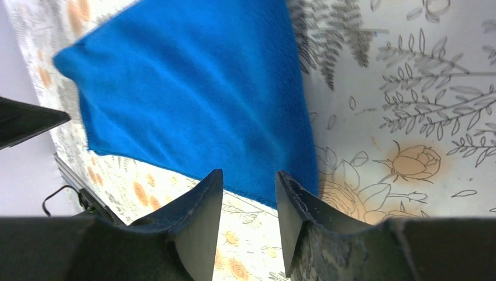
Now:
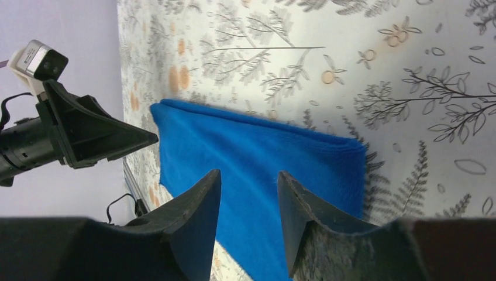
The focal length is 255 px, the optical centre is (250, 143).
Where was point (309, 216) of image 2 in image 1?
on the gripper
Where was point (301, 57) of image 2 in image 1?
out of view
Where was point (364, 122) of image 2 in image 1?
out of view
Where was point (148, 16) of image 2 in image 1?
out of view
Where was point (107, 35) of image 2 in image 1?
out of view
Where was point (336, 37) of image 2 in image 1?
out of view
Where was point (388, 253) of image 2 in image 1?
on the gripper
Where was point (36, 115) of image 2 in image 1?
out of view
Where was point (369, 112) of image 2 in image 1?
out of view
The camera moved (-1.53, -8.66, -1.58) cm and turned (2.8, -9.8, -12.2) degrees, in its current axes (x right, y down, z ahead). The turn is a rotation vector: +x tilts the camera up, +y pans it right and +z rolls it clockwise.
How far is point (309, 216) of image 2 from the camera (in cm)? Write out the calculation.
Match in image 1: it moves with the camera, so can't triangulate
Estimated depth ≈ 7.7 cm
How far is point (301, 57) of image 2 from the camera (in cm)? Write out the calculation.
Match in image 1: out of view, so can't triangulate
Estimated depth ≈ 17.7 cm
